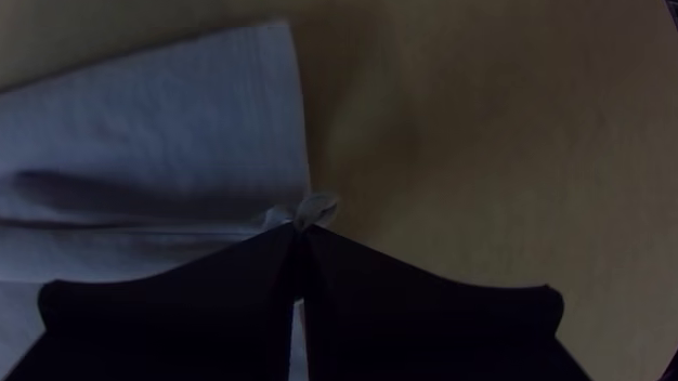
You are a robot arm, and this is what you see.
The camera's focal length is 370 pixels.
**Question:** What is the depth value of the surface at (83, 236) in cm?
**Answer:** 11.3

**Question:** Nearer to camera: the surface at (417, 192), or the t-shirt at pixel (141, 126)?
**Answer:** t-shirt at pixel (141, 126)

**Question:** At what distance from the camera does the surface at (471, 133) appear in cm?
**Answer:** 14.7

**Question:** What distance is the surface at (40, 86) from the camera at in cm?
**Answer:** 11.9

**Question:** What distance is the surface at (322, 14) from the camera at in cm?
**Answer:** 14.2

**Question:** distance camera the surface at (187, 231)
(in cm)
**Answer:** 12.0

**Question:** Distance of the surface at (547, 166) from the lens in cm?
**Answer:** 15.1

**Question:** Report the point-to-point distance between the t-shirt at pixel (141, 126) and the surface at (417, 192). (in cm)
**Answer:** 10.5

